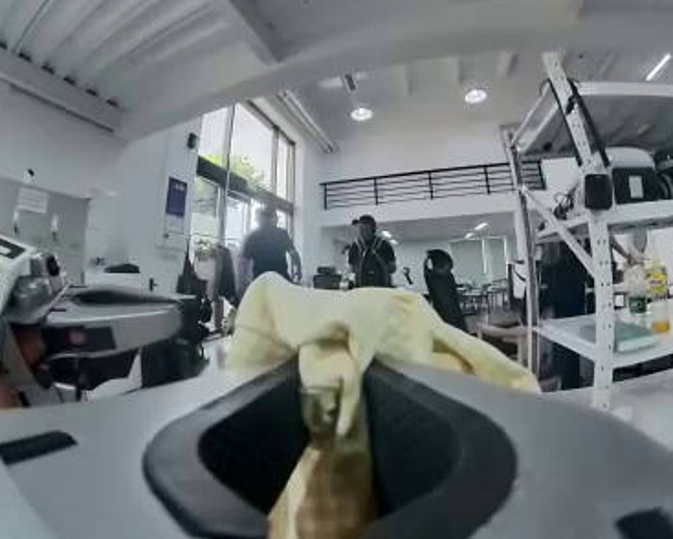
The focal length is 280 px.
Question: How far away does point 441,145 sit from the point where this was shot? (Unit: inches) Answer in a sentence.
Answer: Seen from the camera, point 441,145 lies at a depth of 254 in.

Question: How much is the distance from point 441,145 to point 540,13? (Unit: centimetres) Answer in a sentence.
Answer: A string stretched from point 441,145 to point 540,13 would measure 592 cm.

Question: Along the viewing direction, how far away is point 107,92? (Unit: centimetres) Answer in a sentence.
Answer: The distance between the lens and point 107,92 is 177 cm.

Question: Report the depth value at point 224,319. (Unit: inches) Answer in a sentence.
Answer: From the lens, point 224,319 is about 173 in away.

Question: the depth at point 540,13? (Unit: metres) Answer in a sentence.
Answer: From the viewpoint of this photo, point 540,13 is 0.99 m away.

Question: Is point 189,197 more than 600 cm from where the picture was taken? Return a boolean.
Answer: False

